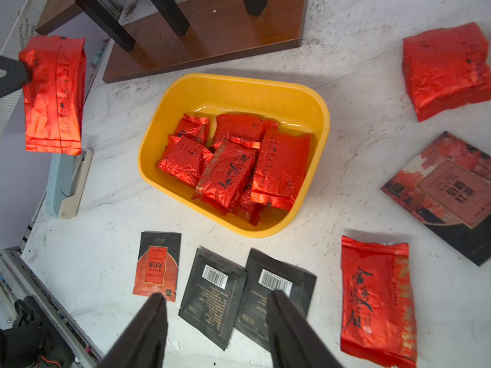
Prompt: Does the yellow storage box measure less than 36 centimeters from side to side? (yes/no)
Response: Yes.

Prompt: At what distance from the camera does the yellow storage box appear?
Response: Roughly 27.2 centimeters.

